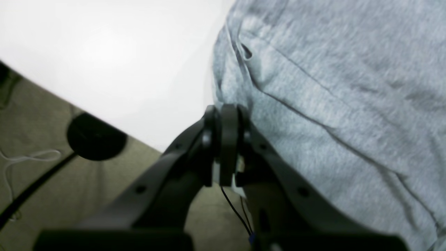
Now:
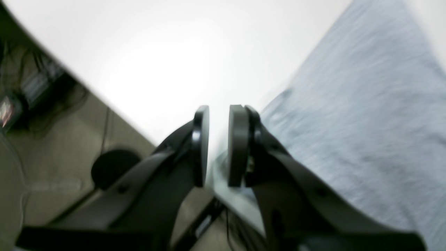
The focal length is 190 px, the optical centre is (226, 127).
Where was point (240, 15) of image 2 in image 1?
out of view
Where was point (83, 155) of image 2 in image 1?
[55, 121]
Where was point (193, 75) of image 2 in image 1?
out of view
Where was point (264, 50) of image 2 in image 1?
out of view
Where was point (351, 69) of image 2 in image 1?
out of view
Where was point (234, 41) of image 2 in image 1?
out of view
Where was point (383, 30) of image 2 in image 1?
out of view
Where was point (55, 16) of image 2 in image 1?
out of view
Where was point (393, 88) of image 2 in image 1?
out of view
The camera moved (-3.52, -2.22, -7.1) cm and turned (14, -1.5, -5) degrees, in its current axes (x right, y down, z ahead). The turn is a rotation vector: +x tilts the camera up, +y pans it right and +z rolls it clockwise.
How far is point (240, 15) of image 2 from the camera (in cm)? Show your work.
Match in image 1: out of view, so can't triangulate
Depth by eye ≈ 20.4 cm
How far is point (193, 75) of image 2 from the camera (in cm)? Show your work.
Match in image 1: out of view, so can't triangulate
Depth by eye ≈ 20.2 cm
